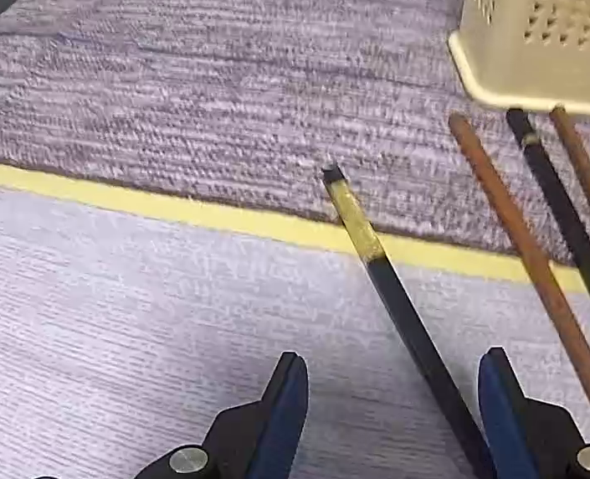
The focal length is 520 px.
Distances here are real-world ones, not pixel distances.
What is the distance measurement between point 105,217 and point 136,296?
0.118 feet

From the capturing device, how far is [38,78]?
227 mm

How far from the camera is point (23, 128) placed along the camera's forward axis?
20.5 cm

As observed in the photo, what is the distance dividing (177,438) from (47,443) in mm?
40

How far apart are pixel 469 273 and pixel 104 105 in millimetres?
166

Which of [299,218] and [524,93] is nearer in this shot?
[299,218]

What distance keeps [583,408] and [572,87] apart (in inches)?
5.71

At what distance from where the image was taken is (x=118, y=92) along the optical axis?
0.709 feet

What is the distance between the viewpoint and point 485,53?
197mm

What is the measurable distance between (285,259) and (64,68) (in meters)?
0.161

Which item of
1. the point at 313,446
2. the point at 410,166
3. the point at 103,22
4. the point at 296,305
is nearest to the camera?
the point at 313,446

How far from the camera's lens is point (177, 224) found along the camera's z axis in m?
0.172

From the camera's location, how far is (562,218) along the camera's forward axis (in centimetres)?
16.8

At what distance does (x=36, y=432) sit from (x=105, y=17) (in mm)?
224

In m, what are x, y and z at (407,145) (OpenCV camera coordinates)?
(0.043, -0.037, 0.193)

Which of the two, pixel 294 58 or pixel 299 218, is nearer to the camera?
pixel 299 218

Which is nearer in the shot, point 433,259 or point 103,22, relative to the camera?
point 433,259

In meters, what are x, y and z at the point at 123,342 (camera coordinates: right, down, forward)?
(-0.052, 0.030, 0.146)

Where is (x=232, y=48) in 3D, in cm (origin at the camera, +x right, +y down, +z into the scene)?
(-3.3, -9.1, 23.5)

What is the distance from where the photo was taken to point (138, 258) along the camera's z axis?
0.537ft

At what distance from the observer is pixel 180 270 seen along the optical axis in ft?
0.528

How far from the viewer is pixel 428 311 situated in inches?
5.93

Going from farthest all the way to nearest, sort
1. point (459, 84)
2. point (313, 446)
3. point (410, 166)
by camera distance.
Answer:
point (459, 84) > point (410, 166) > point (313, 446)
